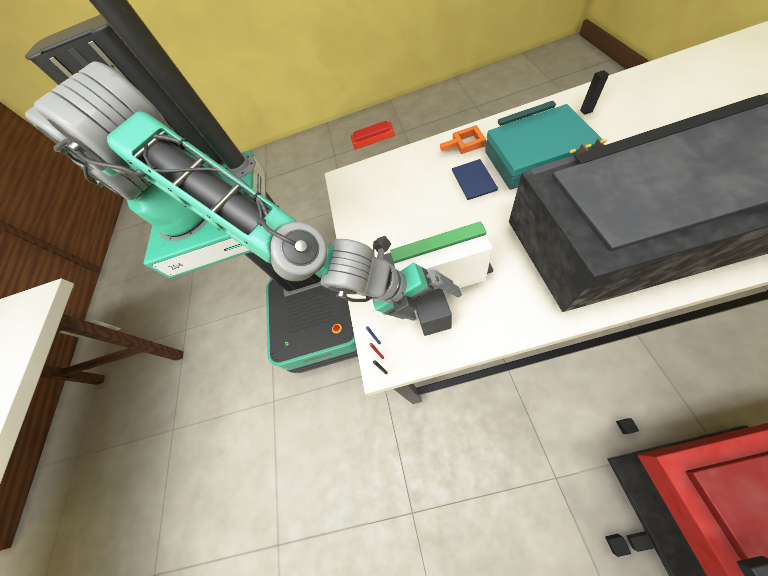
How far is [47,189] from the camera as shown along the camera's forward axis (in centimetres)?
210.8

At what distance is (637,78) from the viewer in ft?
3.285

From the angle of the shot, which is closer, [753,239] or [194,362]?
[753,239]

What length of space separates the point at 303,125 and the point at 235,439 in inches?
98.82

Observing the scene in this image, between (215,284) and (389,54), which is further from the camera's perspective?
(389,54)

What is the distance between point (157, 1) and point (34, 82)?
3.507ft

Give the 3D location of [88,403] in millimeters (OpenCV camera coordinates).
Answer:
(-1827, 714, 1758)

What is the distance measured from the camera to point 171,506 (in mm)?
1390

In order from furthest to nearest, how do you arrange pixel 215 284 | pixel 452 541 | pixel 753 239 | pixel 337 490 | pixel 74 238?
pixel 74 238
pixel 215 284
pixel 337 490
pixel 452 541
pixel 753 239

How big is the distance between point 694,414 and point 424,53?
9.280ft

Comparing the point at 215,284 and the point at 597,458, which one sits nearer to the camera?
the point at 597,458

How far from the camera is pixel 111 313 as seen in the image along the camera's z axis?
81.34 inches

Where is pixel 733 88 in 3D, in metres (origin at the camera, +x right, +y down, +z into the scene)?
(1.101, -0.629, 0.896)

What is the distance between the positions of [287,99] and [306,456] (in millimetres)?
2617

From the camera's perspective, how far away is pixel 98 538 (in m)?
1.393

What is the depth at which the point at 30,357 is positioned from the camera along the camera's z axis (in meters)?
1.045

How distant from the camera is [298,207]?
216.3cm

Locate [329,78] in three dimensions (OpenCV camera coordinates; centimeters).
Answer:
(-44.2, -169.9, 230.7)

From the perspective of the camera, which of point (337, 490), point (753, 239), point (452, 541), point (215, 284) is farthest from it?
point (215, 284)

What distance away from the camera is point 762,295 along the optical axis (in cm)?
110.8

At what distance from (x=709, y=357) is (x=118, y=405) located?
10.011 feet

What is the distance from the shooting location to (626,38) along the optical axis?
2060 mm

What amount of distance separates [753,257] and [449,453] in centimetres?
114.3
